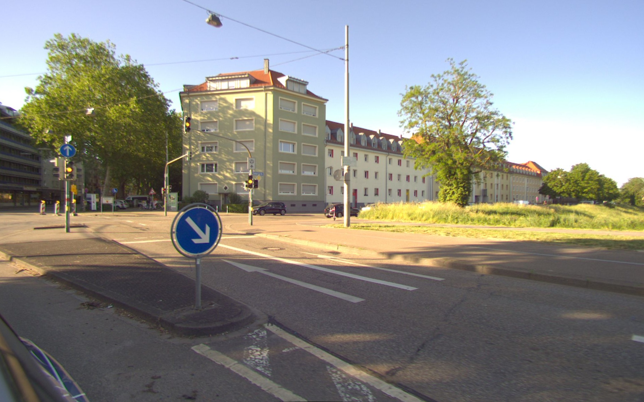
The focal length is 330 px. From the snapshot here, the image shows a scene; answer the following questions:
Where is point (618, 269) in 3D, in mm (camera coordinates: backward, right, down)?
(-6438, 5802, 1302)

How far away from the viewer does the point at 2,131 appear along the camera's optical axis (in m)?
63.0

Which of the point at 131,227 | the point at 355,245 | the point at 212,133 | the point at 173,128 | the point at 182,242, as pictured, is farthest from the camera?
the point at 173,128

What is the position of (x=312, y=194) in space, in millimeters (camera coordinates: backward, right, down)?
(-50238, -669, -853)

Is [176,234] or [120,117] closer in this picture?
[176,234]

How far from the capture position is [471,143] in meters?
33.6

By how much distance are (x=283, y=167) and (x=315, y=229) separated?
34.2m

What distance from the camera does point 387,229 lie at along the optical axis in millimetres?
13582

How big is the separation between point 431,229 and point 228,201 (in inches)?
1337

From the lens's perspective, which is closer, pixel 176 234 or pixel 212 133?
pixel 176 234

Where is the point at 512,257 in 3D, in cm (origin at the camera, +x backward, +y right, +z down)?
(-788, 460, 133)

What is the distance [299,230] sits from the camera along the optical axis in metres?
13.8

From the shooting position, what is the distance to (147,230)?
42.4ft

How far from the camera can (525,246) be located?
9205mm

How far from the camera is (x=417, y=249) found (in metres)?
9.36

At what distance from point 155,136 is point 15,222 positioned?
40770 mm

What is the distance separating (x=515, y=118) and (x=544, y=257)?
27.6m

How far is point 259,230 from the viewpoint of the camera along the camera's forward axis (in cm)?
1497

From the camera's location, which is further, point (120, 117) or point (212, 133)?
point (212, 133)

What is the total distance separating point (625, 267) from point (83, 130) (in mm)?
49669

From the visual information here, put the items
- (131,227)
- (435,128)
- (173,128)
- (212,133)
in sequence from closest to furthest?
(131,227), (435,128), (212,133), (173,128)

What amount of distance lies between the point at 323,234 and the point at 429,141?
2756 cm

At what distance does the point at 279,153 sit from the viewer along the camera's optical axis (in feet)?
152
